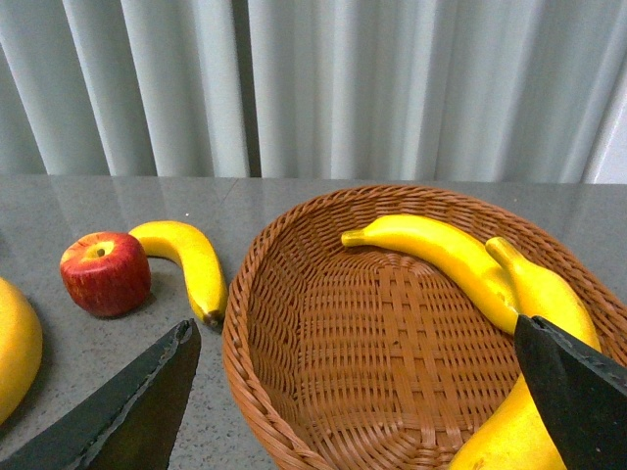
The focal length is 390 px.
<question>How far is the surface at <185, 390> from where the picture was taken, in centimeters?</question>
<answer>9.0 cm</answer>
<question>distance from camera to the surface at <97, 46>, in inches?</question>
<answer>21.0 in</answer>
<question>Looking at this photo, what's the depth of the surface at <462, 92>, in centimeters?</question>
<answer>58.2 cm</answer>
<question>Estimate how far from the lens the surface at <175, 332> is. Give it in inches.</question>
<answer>3.6 in</answer>
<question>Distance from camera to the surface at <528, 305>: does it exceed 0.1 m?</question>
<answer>yes</answer>
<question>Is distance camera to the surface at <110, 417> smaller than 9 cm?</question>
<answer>yes</answer>
